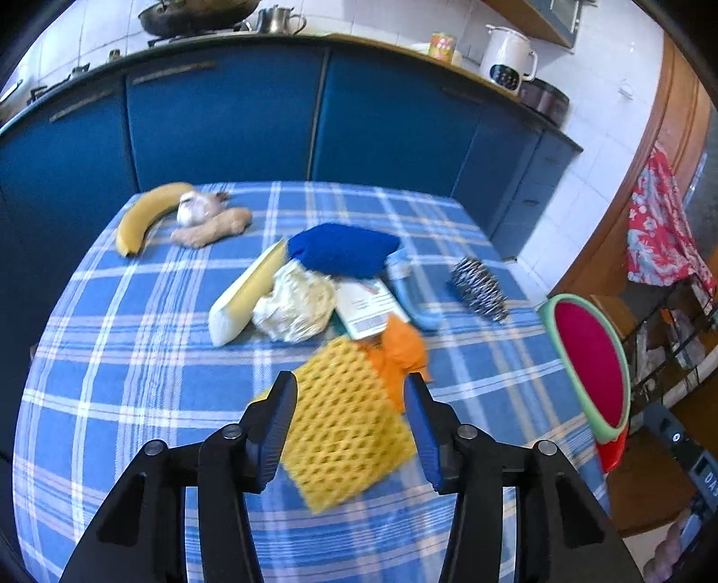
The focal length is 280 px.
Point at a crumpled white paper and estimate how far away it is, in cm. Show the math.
Location: (296, 309)
Endpoints: (270, 292), (328, 324)
Apparent size = sqrt((328 - 270)^2 + (324 - 292)^2) = 66 px
Actual size: about 4.4 cm
Depth = focal length * actual size / apparent size = 280 * 4.4 / 66 = 18.7 cm
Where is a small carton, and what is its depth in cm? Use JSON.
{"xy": [366, 309], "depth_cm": 21.3}
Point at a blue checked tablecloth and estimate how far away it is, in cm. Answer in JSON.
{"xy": [135, 358], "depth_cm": 16.5}
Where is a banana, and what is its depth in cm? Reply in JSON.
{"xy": [144, 215], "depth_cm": 24.7}
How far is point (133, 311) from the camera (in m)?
0.190
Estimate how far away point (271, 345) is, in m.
0.200
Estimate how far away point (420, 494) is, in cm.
14.4
